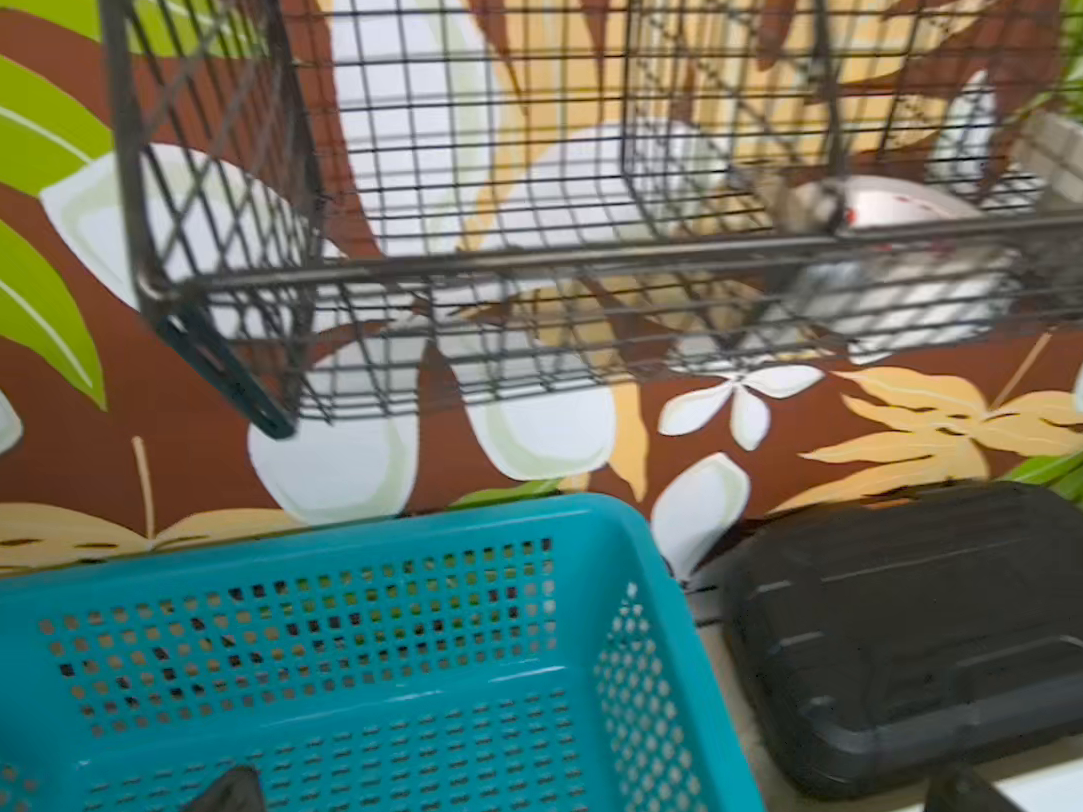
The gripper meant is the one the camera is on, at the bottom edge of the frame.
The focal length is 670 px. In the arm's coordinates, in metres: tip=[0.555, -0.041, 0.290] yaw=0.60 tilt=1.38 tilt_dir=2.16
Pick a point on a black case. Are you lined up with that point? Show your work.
Black case: pixel (940, 628)
Where the gripper would land, going straight down: below the picture
Gap right in the picture ~ 0.192 m
Gap up in the picture ~ 0.181 m
Picture right, in the arm's axes = (cos(yaw), sin(yaw)) = (cos(0.60), sin(0.60)) = (0.825, 0.565)
Picture up, in the arm's axes = (-sin(yaw), cos(yaw)) = (-0.565, 0.825)
Move = gap right * picture right + gap up * picture up = 0.192 * (0.825, 0.565) + 0.181 * (-0.565, 0.825) = (0.056, 0.258) m
Target = tip + move = (0.555, -0.041) + (0.056, 0.258) = (0.611, 0.217) m
Distance to move = sqrt(0.056**2 + 0.258**2) = 0.264 m
Lined up (within 0.02 m)? 0.264 >= 0.02, so no
